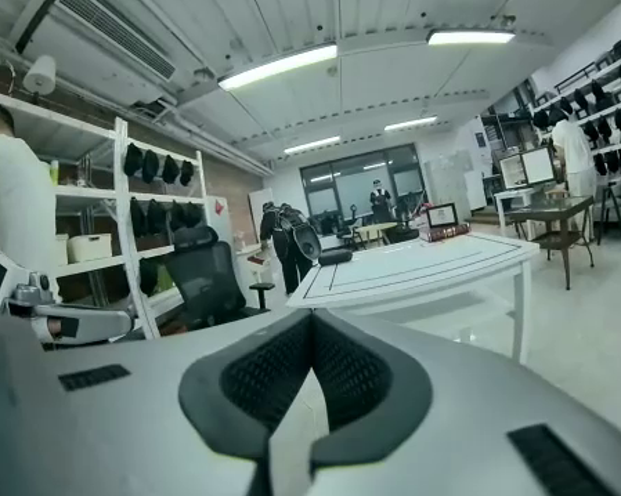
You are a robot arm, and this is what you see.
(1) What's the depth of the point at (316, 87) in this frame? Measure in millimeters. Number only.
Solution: 2500
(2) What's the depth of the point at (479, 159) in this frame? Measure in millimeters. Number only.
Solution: 4120
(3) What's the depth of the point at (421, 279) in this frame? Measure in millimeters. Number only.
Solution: 566
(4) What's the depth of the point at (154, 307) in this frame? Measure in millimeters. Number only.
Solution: 1332
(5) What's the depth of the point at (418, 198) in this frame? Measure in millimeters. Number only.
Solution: 4472
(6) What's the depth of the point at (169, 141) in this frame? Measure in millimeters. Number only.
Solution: 2337
